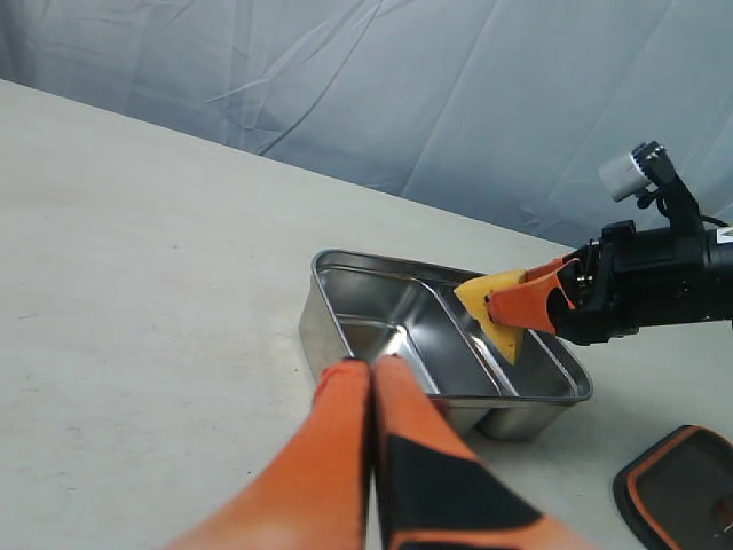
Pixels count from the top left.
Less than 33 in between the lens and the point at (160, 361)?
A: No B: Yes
B: Yes
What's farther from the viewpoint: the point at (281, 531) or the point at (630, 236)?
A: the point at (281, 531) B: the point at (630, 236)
B: the point at (630, 236)
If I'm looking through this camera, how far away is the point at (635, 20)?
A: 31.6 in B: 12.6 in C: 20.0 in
A: 31.6 in
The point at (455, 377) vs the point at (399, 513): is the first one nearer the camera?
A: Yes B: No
B: No
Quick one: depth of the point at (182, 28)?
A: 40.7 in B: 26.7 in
B: 26.7 in
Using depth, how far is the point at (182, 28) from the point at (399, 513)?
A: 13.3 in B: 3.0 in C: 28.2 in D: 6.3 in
C: 28.2 in
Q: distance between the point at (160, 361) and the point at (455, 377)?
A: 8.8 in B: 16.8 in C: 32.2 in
A: 8.8 in
